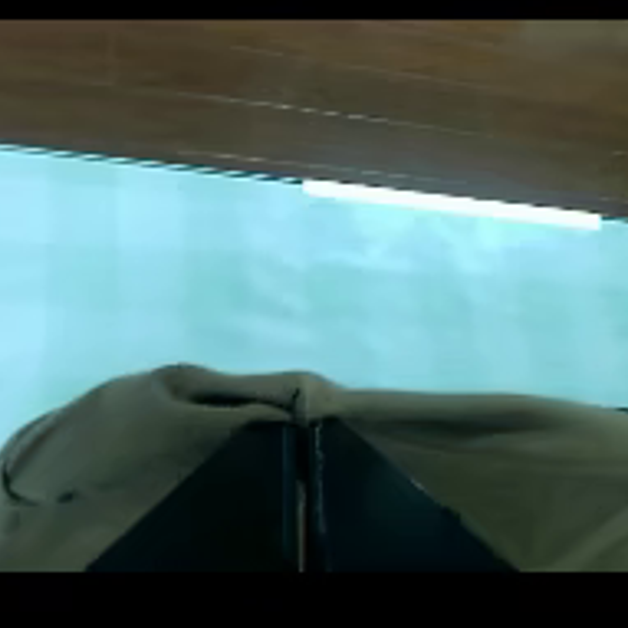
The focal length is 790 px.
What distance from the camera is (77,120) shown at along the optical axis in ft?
1.583

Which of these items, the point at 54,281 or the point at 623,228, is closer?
the point at 54,281

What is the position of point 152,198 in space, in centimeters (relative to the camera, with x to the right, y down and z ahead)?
(-9.8, -7.0, 48.1)

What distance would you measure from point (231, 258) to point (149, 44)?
16.0 cm

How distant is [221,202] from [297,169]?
6.1 cm

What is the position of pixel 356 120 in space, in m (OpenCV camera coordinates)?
(0.030, -0.138, 0.559)

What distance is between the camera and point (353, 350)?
1.601 ft

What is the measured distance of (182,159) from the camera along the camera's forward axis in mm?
498

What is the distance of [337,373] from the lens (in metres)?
0.478

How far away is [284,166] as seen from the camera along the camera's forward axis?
1.715 ft

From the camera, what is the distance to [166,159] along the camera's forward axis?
0.493 meters

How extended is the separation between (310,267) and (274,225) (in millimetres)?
36

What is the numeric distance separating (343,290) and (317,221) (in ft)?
0.165

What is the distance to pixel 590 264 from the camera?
22.65 inches

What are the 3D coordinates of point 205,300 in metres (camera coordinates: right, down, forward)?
(-0.064, -0.008, 0.467)

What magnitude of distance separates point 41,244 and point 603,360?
376mm

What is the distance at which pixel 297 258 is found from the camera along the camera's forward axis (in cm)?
50.0

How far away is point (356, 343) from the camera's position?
19.32 inches

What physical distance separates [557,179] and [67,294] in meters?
0.374
